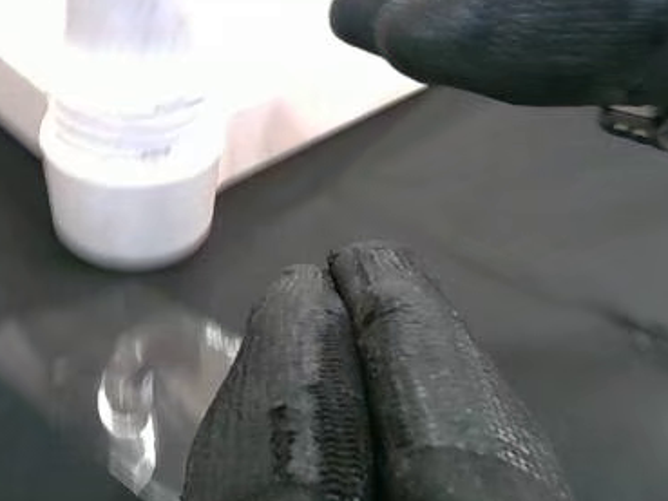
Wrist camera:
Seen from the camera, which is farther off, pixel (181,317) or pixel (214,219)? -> pixel (214,219)
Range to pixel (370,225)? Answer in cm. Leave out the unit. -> 26.0
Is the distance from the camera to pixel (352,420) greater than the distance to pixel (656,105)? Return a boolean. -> False
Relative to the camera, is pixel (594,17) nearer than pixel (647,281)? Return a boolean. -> True
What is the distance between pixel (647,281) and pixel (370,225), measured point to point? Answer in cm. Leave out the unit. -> 9.7
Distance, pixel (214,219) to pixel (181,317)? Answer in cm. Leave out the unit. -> 4.8
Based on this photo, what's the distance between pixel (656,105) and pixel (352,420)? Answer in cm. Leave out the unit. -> 13.1
